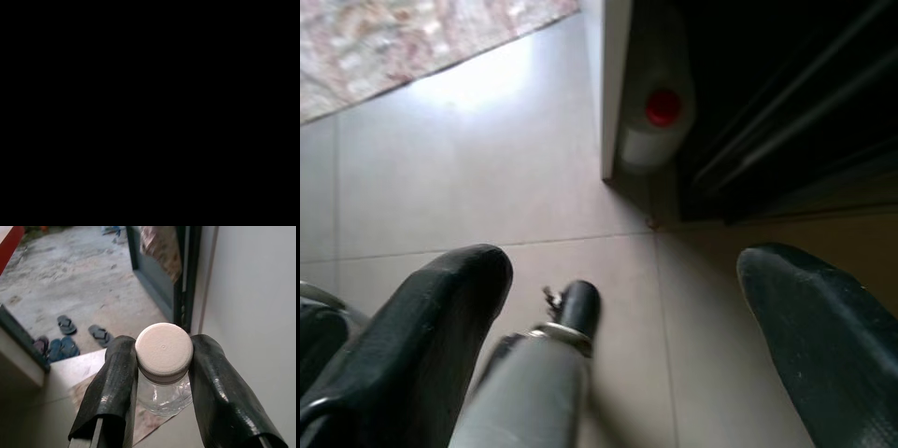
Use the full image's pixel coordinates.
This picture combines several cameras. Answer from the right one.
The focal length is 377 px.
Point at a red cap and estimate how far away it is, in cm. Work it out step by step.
Location: (658, 122)
Edges: (649, 120), (676, 93)
Size in pixels = √((676 − 649)² + (120 − 93)²) = 38 px
Real size ≈ 4.6 cm
Depth = focal length × real size / size in pixels = 377 × 4.6 / 38 = 45.6 cm
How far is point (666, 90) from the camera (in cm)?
45.9
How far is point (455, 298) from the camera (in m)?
0.07
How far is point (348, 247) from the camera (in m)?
0.72
